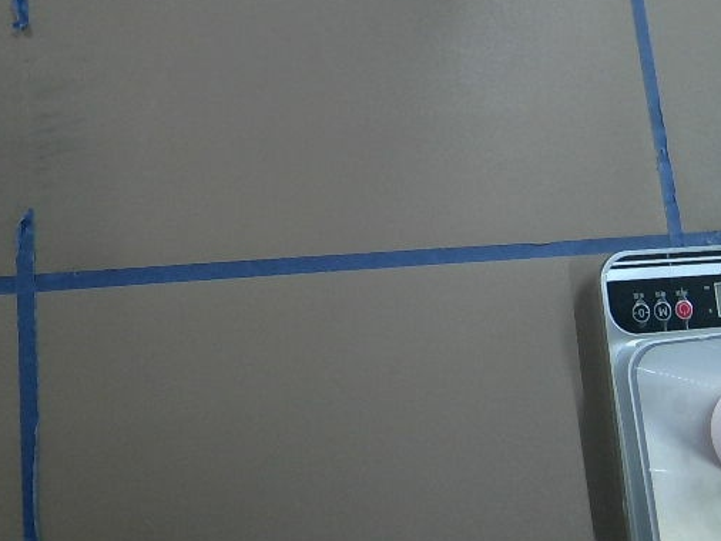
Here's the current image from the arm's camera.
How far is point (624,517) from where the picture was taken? Approximately 38.9 cm.
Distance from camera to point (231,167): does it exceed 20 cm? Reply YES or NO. YES
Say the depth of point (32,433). Around 36.1 cm.
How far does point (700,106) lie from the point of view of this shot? That's 45.0 cm.
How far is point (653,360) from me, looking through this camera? 38.7 cm or so.
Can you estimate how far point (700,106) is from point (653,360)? Roughly 18.8 cm in a straight line.
